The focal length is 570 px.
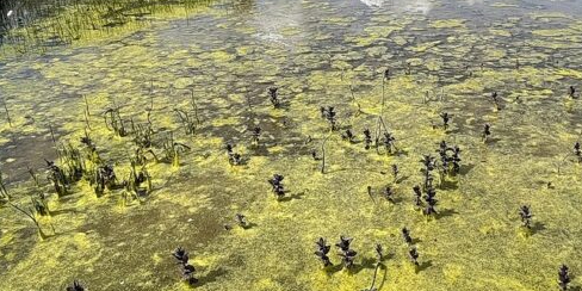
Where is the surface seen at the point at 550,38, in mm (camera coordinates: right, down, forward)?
(3502, -1440, 7136)

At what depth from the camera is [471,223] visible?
3619 millimetres

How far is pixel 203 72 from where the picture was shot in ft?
22.0

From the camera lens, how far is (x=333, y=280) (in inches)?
129

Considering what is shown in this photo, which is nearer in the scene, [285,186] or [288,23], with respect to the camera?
[285,186]

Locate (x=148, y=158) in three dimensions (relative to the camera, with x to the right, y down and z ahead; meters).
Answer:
(-1.07, 0.09, 4.89)

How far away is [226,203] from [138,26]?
541cm

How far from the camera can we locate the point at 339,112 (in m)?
5.41

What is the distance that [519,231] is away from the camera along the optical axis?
3.46 m

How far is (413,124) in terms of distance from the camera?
16.5 feet

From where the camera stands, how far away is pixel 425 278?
321cm

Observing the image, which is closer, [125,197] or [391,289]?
[391,289]

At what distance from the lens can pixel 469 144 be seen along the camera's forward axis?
15.0ft

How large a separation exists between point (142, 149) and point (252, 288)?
2017mm

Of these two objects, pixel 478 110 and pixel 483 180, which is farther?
pixel 478 110

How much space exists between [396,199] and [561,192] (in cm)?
118

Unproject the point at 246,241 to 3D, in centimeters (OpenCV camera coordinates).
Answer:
(-24, 59, 373)

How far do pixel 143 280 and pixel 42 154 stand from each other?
2.08 m

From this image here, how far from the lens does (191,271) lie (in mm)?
3361

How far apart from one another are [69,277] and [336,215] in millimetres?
1582

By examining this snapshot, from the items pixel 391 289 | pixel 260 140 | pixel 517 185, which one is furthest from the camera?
pixel 260 140

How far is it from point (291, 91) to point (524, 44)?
3248 mm

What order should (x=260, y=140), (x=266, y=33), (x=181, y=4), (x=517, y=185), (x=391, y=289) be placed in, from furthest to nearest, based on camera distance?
1. (x=181, y=4)
2. (x=266, y=33)
3. (x=260, y=140)
4. (x=517, y=185)
5. (x=391, y=289)
